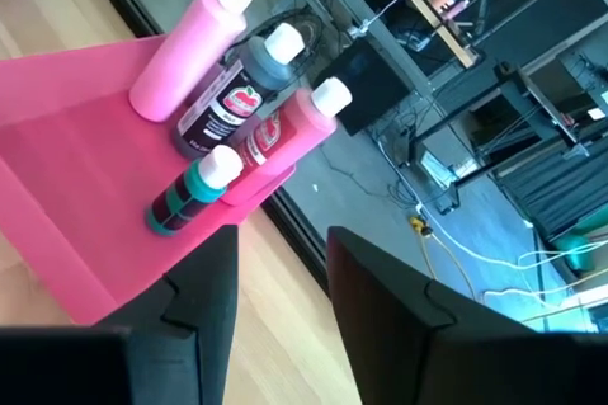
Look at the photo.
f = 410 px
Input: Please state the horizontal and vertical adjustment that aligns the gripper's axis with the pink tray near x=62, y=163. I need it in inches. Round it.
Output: Left 6 inches; down 2 inches
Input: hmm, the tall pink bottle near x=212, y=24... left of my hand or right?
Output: Left
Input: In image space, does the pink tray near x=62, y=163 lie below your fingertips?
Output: No
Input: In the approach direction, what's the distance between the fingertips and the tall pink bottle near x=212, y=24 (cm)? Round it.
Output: 27 centimeters
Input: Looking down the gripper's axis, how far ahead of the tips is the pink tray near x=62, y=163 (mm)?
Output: 219 millimeters
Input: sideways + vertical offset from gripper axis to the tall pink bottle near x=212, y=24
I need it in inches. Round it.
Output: Left 2 inches; up 2 inches
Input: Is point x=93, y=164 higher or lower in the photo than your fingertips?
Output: Higher
